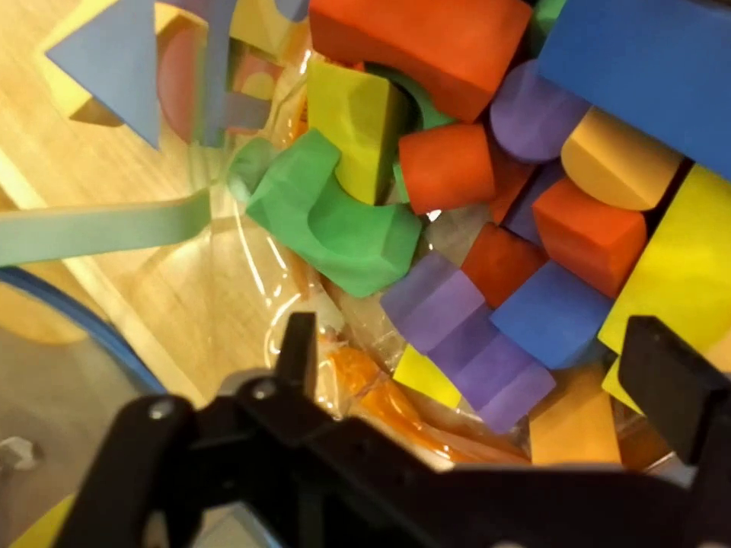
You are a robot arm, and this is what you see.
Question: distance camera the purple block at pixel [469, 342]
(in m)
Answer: 0.253

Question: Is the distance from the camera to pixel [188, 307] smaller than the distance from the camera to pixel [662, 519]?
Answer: no

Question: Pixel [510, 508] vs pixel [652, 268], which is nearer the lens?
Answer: pixel [510, 508]

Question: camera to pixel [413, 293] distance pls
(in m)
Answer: 0.244

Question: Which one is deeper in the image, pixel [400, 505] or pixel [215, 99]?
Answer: pixel [215, 99]

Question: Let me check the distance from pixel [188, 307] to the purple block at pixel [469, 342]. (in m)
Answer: 0.179

